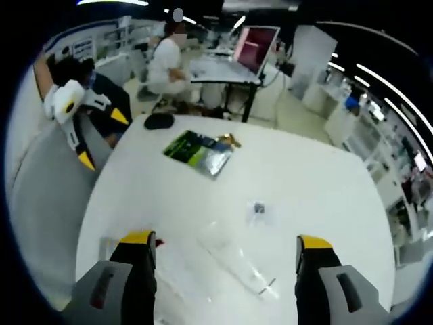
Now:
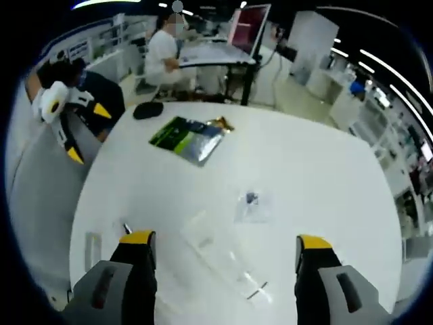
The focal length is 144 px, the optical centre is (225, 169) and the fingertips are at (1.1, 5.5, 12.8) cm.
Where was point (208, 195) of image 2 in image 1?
[221, 205]
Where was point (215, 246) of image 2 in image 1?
[228, 250]
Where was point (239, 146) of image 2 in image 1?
[247, 161]
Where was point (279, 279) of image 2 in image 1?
[285, 277]
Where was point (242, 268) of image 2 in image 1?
[253, 267]
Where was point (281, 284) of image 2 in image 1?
[286, 281]
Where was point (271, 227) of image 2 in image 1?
[276, 234]
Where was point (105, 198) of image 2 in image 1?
[117, 204]
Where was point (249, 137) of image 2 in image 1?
[255, 153]
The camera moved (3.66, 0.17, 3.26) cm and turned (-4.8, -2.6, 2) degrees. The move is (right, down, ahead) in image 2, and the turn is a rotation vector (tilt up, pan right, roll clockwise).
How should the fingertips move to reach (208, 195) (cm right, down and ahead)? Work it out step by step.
In image 1: (221, 205)
Lens distortion: small
With the camera's turn undone = (221, 205) rotated by (4.8, 2.6, -2) degrees = (229, 192)
Shift in x = 229 - 208 = 21 px
Pixels from centre = 229 - 225 = 4 px
Depth = (focal length * move right - pixels from centre * move ahead) / shift = (144 * 3.66 - 4 * 3.26) / 21 = (527.04 - 13.04) / 21 = 514 / 21 = 24.5 cm
Right of the camera = (x - centre x) * depth / focal length = (208 - 225) * 24.5 / 144 = -2.9 cm
Down from the camera = (y - centre y) * depth / focal length = (195 - 169) * 24.5 / 144 = 4.4 cm
Offset = (right, down, depth) - fingertips = (-2.9, 4.4, 24.5) - (1.1, 5.5, 12.8) = (-4.0, -1.1, 11.7) cm
Between the fingers? no
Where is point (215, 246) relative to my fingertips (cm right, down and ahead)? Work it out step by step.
In image 1: (228, 250)
Lens distortion: too large to triangulate
Depth by eye ≈ 20.4 cm
Right of the camera ≈ -1.5 cm
Down from the camera ≈ 12.0 cm
Offset = (right, down, depth) - fingertips = (-1.5, 12.0, 20.4) - (1.1, 5.5, 12.8) = (-2.6, 6.5, 7.6) cm
Between the fingers? no
